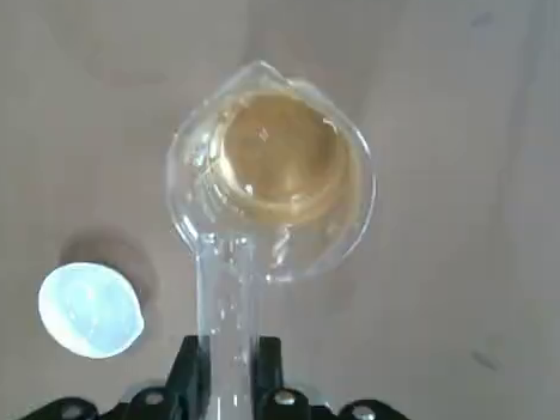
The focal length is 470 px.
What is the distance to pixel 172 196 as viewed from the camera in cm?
26.8

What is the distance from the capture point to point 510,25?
0.771 feet

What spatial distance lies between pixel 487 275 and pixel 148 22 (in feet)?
0.793

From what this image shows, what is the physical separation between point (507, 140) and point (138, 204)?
21.3 cm

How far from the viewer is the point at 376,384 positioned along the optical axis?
1.029 ft

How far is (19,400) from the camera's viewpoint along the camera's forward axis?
13.46 inches

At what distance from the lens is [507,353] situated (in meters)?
0.299

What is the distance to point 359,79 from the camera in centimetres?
24.7

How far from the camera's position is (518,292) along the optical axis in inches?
11.18

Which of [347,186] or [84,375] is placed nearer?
[347,186]

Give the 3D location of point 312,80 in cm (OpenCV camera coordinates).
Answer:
(1.7, -6.9, 24.8)

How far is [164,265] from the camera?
0.293 meters

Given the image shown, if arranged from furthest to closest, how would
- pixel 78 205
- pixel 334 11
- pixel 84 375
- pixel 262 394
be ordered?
pixel 84 375, pixel 78 205, pixel 334 11, pixel 262 394

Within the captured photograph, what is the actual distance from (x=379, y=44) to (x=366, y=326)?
0.169 metres

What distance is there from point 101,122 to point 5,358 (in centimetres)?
19.8

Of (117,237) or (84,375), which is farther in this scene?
(84,375)

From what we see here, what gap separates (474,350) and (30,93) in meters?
0.313

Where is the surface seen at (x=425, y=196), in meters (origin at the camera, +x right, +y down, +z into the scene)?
(0.082, -0.007, 0.268)

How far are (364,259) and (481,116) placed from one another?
0.336 ft

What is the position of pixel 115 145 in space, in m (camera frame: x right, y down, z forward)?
(-0.097, -0.038, 0.269)

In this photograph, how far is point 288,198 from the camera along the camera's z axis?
0.847ft

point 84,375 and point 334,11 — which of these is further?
point 84,375

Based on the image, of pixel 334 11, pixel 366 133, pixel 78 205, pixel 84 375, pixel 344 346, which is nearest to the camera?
pixel 334 11
